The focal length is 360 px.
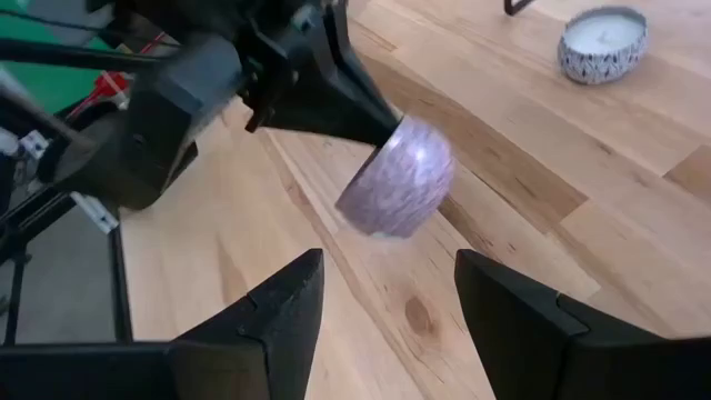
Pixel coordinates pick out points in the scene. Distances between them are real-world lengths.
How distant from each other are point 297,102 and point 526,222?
195 millimetres

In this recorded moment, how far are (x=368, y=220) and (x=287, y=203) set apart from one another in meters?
0.229

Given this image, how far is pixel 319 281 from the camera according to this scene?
3.81 inches

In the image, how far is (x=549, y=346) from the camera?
2.49 inches

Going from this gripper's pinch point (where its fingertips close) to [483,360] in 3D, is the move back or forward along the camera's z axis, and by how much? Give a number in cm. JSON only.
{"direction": "back", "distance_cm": 2.0}

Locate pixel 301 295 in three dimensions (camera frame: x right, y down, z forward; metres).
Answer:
(-0.013, 0.020, 0.077)

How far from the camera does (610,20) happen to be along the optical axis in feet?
0.978

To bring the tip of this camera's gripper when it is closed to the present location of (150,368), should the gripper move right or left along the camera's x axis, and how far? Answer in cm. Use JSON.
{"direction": "left", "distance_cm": 3.1}

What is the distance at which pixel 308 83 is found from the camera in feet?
0.550

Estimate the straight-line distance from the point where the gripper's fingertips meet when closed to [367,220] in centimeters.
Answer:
5.7

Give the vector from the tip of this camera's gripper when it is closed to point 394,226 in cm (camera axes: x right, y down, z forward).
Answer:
(0.4, -0.7, 5.3)

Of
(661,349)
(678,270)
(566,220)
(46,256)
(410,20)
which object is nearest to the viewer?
(661,349)

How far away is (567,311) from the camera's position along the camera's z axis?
0.067m

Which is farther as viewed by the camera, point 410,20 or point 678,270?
point 410,20

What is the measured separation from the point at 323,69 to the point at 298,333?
4.94 inches

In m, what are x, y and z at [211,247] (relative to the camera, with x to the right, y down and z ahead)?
(-0.164, 0.050, 0.389)

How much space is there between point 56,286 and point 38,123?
83.02 inches

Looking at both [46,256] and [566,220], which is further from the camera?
[46,256]

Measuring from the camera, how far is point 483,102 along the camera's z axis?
1.133 ft

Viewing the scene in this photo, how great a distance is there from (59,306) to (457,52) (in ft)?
7.832

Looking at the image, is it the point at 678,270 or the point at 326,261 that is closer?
the point at 678,270

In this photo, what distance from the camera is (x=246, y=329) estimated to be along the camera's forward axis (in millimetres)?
60

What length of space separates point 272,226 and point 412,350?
0.618 ft

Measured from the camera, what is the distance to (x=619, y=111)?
0.289m

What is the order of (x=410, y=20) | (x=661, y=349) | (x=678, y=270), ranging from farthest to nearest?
(x=410, y=20), (x=678, y=270), (x=661, y=349)

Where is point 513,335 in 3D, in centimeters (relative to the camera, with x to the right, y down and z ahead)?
(3.1, 2.8, 7.4)

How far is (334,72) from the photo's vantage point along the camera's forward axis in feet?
0.567
